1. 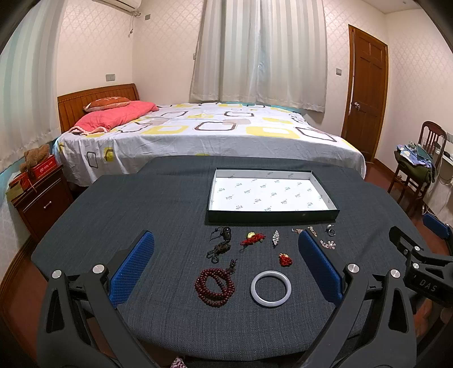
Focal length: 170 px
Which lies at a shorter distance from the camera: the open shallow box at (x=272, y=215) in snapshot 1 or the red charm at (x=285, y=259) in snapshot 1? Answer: red charm
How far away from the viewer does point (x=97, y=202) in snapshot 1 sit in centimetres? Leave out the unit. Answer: 42.7
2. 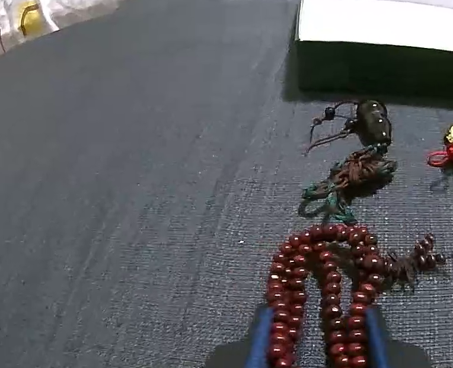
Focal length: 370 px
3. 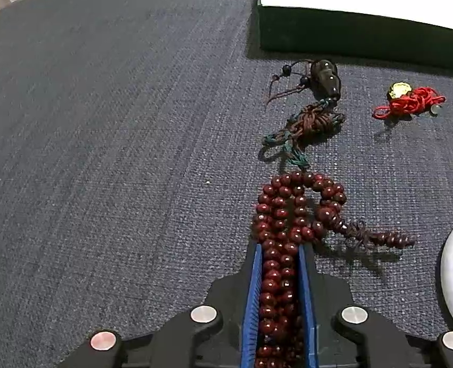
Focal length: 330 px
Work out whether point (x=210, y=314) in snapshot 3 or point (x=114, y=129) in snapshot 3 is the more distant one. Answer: point (x=114, y=129) in snapshot 3
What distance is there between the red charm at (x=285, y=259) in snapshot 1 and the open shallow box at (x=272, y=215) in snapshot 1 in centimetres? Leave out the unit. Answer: 10.9
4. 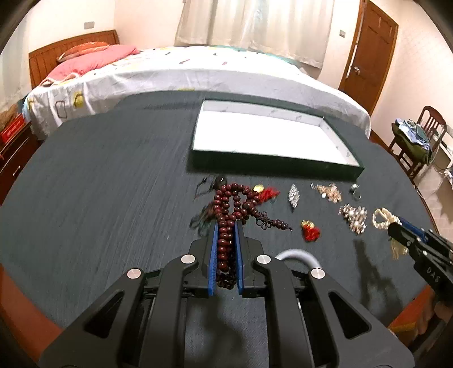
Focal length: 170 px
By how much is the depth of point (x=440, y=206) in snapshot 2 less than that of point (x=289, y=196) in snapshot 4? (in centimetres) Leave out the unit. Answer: 9.3
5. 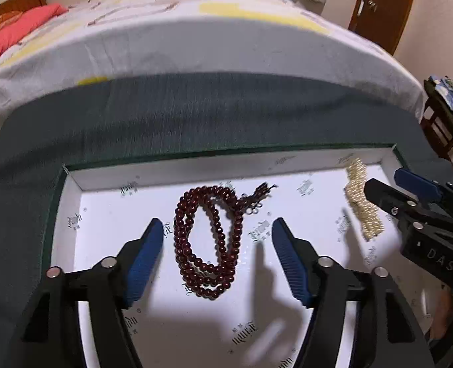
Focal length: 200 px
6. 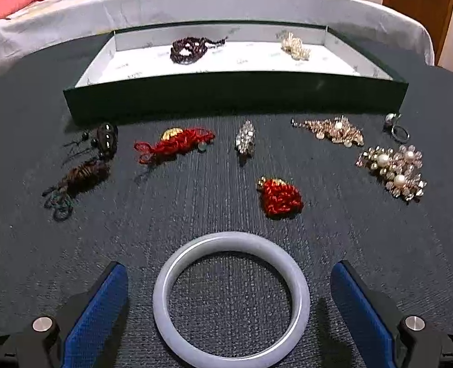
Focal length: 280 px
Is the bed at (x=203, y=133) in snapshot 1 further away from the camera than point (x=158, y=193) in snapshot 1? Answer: Yes.
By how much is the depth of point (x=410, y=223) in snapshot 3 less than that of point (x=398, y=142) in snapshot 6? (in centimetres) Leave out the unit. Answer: 8.8
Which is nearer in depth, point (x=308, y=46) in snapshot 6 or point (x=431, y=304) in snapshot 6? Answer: point (x=431, y=304) in snapshot 6
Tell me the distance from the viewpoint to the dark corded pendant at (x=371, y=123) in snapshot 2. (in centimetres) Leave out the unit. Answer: 17.7
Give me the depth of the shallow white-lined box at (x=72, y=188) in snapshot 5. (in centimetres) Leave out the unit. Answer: 13.1
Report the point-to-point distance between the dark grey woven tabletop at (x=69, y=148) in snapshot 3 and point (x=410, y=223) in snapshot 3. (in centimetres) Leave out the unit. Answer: 18.8
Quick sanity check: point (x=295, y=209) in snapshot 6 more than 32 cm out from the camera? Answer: No.
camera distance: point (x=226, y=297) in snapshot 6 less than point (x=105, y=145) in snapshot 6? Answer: Yes.
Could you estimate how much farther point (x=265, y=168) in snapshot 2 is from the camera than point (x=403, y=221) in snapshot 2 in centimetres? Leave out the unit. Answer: 3.7
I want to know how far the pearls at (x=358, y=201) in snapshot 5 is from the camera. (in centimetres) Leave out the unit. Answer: 16.0
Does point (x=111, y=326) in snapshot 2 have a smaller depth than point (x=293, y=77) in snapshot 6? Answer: Yes.
